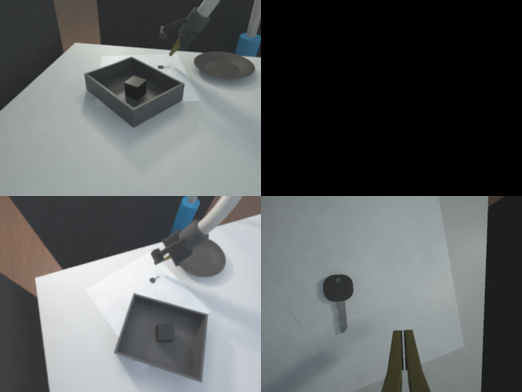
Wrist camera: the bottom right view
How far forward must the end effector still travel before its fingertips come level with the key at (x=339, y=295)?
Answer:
Roughly 0.024 meters.
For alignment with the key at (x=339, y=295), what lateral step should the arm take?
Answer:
Approximately 0.051 meters left.
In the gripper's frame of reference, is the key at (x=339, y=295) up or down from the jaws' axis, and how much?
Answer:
Just 0.019 meters up.
